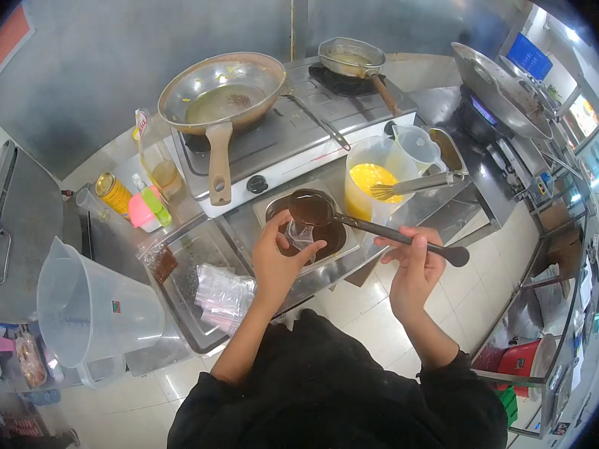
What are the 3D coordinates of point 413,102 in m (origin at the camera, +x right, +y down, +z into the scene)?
(0.376, -0.399, 0.608)

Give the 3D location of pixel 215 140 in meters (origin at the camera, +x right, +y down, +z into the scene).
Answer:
(-0.143, -0.146, 0.361)

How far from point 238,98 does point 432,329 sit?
2.085ft

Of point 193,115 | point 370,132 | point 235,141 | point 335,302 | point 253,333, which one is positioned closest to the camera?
point 253,333

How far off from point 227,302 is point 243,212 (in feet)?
0.81

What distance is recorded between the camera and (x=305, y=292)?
1.677 ft

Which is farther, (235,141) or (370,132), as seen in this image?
(370,132)

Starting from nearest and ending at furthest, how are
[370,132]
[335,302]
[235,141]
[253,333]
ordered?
1. [253,333]
2. [235,141]
3. [370,132]
4. [335,302]

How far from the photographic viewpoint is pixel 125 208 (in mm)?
499

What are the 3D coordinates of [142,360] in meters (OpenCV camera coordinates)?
(-0.386, 0.336, 0.396)

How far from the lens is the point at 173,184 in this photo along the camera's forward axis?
55.9 centimetres

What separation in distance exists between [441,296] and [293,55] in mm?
1681

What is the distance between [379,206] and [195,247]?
0.44 m

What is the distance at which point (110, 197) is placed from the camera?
42.5cm

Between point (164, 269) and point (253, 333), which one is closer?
point (253, 333)

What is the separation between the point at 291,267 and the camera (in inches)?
12.46

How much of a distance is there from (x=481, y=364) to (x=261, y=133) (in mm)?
1992

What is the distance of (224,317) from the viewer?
1.468 feet

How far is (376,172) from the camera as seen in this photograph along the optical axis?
49.8cm

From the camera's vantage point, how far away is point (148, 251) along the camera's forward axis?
477 millimetres

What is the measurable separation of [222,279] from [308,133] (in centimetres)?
39.1

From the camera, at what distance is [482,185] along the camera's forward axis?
2.201ft

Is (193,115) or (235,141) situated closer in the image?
(235,141)
